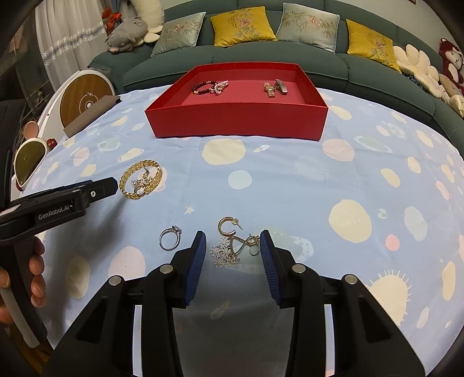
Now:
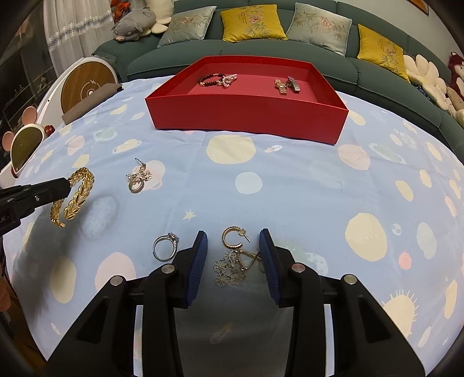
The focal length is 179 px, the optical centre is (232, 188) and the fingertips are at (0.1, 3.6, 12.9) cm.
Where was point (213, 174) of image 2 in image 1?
[208, 174]
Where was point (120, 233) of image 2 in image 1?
[130, 231]
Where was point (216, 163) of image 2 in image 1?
[211, 165]
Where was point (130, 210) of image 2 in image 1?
[137, 211]
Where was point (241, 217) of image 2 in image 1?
[233, 209]
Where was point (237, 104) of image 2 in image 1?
[226, 111]
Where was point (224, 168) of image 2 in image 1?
[217, 169]
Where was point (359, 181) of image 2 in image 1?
[343, 172]
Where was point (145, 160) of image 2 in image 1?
[148, 167]
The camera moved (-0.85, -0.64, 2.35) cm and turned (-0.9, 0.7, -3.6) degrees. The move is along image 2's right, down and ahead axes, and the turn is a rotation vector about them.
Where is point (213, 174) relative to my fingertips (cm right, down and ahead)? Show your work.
Match in image 1: (208, 174)
Lens distortion: small
Corrected for the turn = (208, 174) rotated by (0.9, -0.7, 3.6) degrees = (207, 170)
Disparity in x = 207 - 213 = -6 px, too small to triangulate
Depth ≈ 17.0 cm
Right of the camera = (x - centre x) × depth / focal length = (213 - 232) × 17.0 / 179 = -1.8 cm
Down from the camera = (y - centre y) × depth / focal length = (174 - 188) × 17.0 / 179 = -1.3 cm
Offset = (right, down, depth) - fingertips = (-1.8, -1.3, 17.0) - (0.1, 3.6, 12.9) = (-1.9, -4.9, 4.1) cm
Between the fingers? no
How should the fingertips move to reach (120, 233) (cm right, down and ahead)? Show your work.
Match in image 1: (130, 231)
Lens distortion: too large to triangulate
Depth ≈ 13.4 cm
Right of the camera ≈ -10.0 cm
Down from the camera ≈ 4.1 cm
Offset = (right, down, depth) - fingertips = (-10.0, 4.1, 13.4) - (0.1, 3.6, 12.9) = (-10.1, 0.5, 0.5) cm
Between the fingers? no
